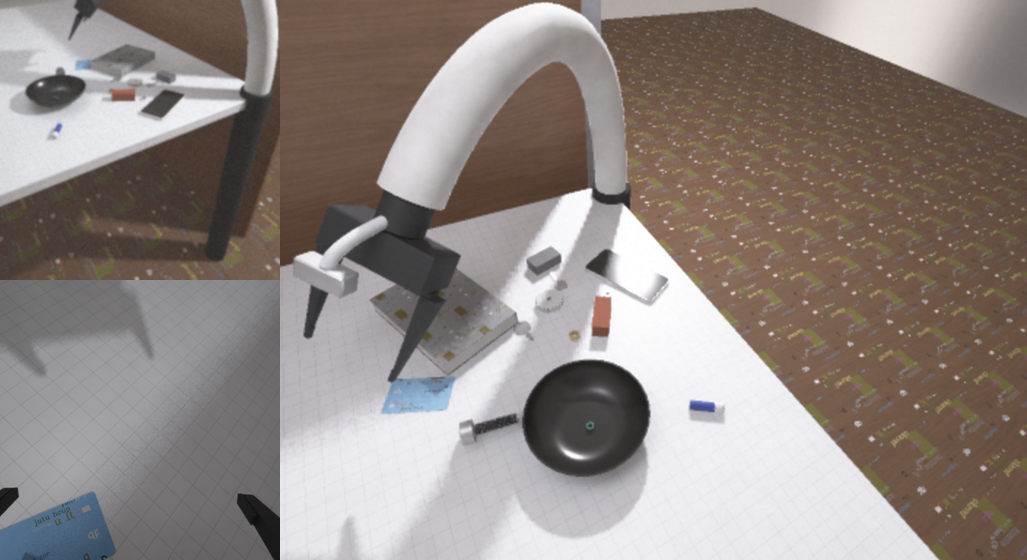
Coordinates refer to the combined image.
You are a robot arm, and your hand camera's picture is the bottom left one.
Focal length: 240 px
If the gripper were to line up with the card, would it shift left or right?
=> left
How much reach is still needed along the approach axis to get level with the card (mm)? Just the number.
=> 59
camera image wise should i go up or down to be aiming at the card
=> down
